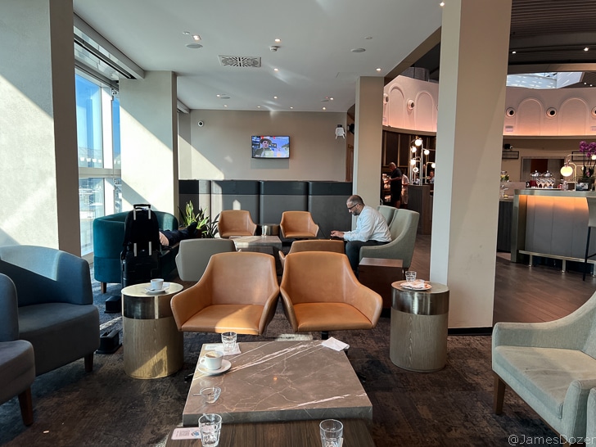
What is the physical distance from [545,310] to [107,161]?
755 centimetres

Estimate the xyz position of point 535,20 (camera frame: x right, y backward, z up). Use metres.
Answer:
(5.36, -9.54, 4.60)

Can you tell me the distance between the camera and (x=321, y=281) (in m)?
3.45

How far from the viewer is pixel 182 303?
9.68 feet

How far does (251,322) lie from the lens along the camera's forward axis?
2.91m

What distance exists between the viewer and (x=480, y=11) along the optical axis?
366 centimetres

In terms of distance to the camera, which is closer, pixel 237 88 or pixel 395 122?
pixel 237 88

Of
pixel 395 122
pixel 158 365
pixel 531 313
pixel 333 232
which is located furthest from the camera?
pixel 395 122

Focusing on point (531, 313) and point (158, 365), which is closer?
point (158, 365)

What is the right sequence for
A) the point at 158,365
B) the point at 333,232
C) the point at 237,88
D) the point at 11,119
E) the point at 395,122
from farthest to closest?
1. the point at 395,122
2. the point at 237,88
3. the point at 333,232
4. the point at 11,119
5. the point at 158,365

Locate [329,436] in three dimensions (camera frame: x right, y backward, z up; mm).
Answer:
(111, -1479, -748)

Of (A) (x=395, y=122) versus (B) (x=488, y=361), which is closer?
(B) (x=488, y=361)

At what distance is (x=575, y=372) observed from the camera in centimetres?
221

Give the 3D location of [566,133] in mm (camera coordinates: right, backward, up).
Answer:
(10344, -16266, 3490)

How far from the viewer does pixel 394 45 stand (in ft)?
20.4

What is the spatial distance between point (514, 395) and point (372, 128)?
20.1 ft

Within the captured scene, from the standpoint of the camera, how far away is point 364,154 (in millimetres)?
8180

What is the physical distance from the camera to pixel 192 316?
3.04 m

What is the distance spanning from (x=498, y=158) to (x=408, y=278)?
4.62 ft

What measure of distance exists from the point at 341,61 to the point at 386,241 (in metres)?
3.41

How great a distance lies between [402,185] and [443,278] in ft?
29.4

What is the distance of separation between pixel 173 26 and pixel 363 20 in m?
2.43

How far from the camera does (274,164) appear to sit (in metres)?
12.6
